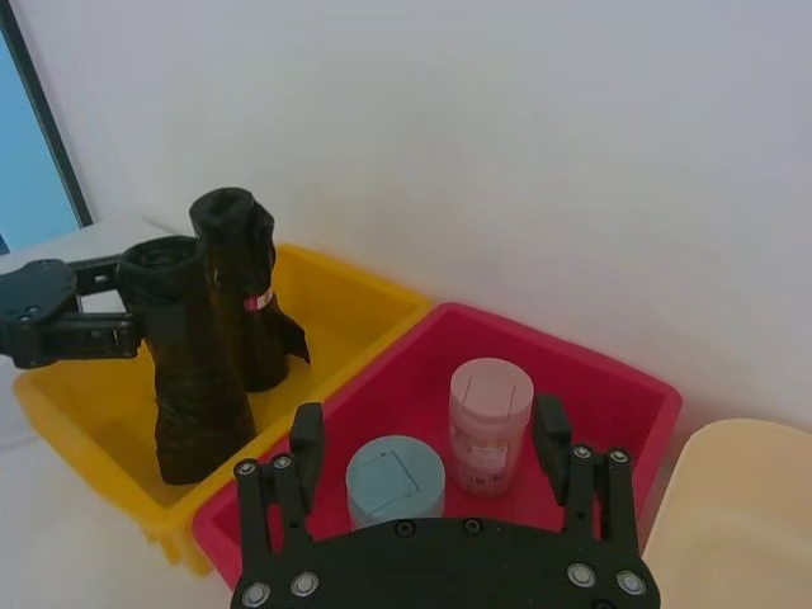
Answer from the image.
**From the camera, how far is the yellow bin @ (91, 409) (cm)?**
Depth: 36.5cm.

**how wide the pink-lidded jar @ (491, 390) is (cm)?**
Looks like 4.3cm.

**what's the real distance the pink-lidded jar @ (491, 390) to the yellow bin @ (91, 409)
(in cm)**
Estimated: 29.3cm.

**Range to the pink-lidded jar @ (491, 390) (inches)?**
Roughly 11.6in from the viewpoint.

